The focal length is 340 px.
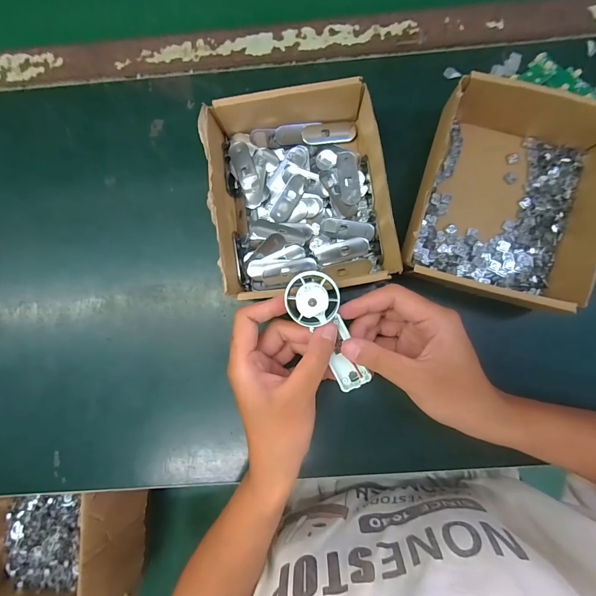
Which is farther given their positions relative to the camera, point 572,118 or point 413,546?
point 572,118

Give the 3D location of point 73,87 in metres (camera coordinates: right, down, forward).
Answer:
(-0.224, -0.210, 0.336)

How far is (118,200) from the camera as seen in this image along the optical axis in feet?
1.088

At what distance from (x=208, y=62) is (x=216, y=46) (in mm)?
17

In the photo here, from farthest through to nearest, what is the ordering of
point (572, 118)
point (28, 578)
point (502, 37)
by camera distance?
point (28, 578) > point (502, 37) > point (572, 118)

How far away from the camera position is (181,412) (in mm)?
326

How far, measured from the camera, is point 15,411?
32.2 centimetres

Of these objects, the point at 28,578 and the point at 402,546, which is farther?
the point at 28,578

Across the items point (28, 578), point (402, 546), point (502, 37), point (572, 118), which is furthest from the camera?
point (28, 578)

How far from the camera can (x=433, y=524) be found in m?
0.267

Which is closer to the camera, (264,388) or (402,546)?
(264,388)

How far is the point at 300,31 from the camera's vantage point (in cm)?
32.8

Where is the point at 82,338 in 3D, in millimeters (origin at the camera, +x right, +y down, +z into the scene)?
(-210, 39, 328)

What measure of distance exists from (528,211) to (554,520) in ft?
0.853

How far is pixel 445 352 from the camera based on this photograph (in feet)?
0.743

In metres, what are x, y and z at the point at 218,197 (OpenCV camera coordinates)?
(-0.067, -0.085, 0.285)

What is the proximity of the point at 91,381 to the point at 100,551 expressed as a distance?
67.6 centimetres

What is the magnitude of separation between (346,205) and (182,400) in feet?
0.800

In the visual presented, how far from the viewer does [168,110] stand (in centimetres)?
33.1

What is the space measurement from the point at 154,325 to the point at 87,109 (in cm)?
22.7

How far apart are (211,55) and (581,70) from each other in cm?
34.9

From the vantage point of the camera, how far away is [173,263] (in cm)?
33.0

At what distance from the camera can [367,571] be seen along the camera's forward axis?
0.245m
